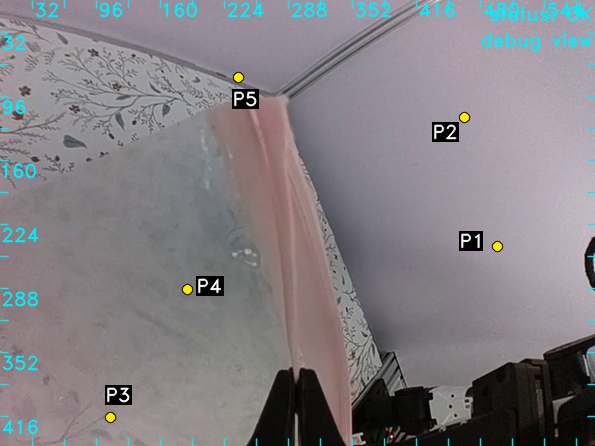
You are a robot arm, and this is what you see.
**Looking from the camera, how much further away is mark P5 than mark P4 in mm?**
339 mm.

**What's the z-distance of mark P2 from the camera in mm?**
610 mm.

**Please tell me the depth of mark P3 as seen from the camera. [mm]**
232 mm.

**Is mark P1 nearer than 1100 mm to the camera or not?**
Yes.

